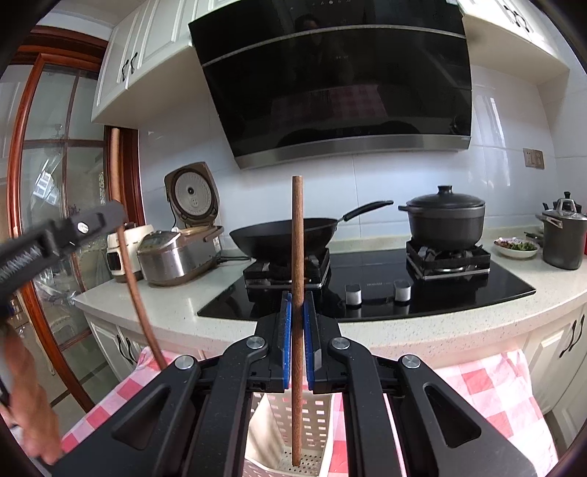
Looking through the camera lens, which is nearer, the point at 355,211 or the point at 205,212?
the point at 355,211

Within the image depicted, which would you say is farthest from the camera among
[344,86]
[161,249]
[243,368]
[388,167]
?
[388,167]

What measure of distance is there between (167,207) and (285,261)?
2.812ft

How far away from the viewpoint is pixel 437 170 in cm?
73.5

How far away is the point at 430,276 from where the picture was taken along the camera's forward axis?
0.478 metres

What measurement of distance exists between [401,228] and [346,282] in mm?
421

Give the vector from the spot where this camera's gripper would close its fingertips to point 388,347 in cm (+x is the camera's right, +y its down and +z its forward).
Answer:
(14.4, 12.6, 17.5)

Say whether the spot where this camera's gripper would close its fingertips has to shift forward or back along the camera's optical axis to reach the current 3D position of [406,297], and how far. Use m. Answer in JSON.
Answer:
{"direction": "forward", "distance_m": 0.265}

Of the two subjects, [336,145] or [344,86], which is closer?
[344,86]

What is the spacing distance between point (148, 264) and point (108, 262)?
340 mm

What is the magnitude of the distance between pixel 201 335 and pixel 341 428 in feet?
1.005

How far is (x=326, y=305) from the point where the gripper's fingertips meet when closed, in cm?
35.3

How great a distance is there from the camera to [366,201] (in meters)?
0.837

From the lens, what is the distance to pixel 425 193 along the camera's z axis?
0.772 m

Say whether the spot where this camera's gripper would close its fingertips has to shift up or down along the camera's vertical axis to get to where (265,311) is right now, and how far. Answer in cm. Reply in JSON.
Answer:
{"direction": "down", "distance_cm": 11.1}

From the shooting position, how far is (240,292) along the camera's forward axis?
58.1cm

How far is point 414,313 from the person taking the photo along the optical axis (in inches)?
14.40

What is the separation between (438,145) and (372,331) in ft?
2.277

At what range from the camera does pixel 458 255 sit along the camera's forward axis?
0.463 metres

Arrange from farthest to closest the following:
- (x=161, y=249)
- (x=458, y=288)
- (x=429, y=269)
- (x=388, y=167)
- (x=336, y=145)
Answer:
1. (x=388, y=167)
2. (x=336, y=145)
3. (x=161, y=249)
4. (x=429, y=269)
5. (x=458, y=288)

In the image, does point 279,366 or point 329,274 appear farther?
point 329,274

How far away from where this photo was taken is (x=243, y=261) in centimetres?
91.2

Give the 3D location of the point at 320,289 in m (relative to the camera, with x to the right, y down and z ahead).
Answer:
(0.064, 0.114, 0.546)

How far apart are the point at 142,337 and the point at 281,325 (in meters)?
0.633

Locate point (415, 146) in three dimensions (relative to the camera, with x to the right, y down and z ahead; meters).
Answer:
(0.423, -0.340, 0.664)

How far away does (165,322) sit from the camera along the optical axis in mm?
454

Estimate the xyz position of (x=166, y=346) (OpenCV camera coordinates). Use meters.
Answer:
(-0.324, 0.260, 0.462)
